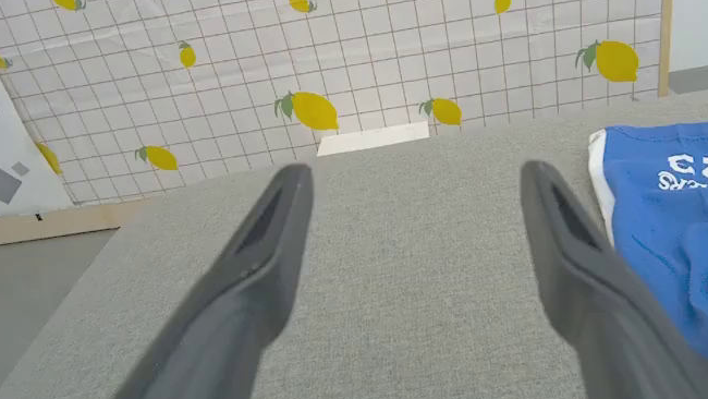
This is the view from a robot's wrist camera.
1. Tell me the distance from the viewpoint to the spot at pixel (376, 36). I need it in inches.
~37.1 in
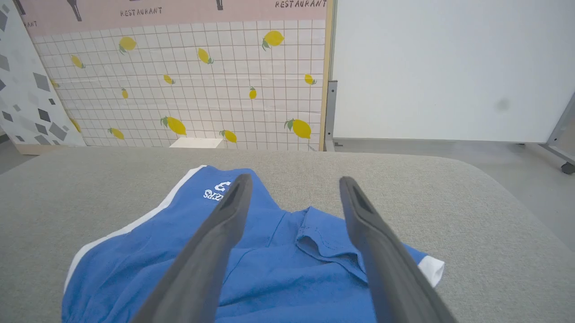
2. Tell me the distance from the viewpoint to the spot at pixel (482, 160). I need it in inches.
~44.8 in
